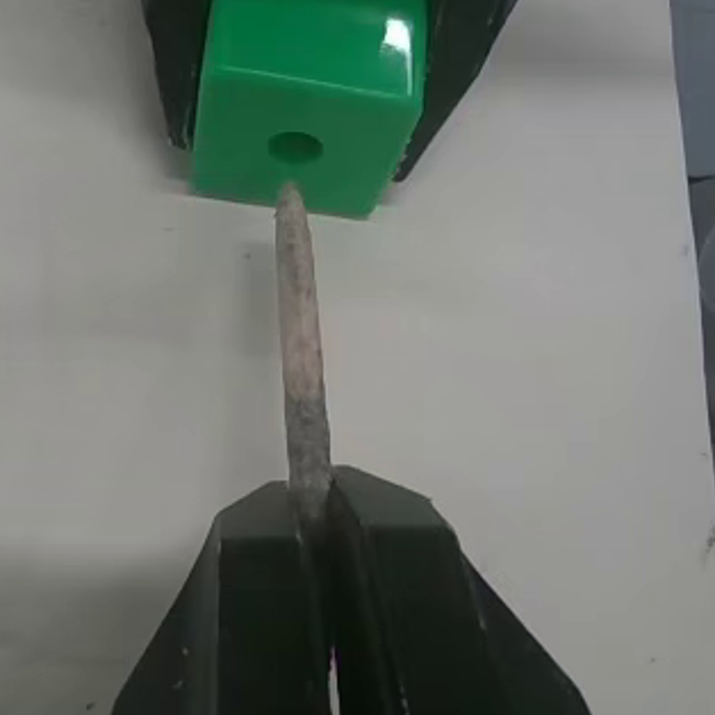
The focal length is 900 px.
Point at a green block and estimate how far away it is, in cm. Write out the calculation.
Position in the image: (310, 96)
Edge pixels: (206, 44), (422, 77)
Size in the image = √((422 − 206)² + (77 − 44)²) = 219 px
Real size ≈ 2.8 cm
Depth = focal length × real size / size in the image = 900 × 2.8 / 219 = 11.5 cm
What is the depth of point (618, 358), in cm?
13.2
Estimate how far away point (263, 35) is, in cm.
11.2
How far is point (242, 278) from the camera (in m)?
0.130
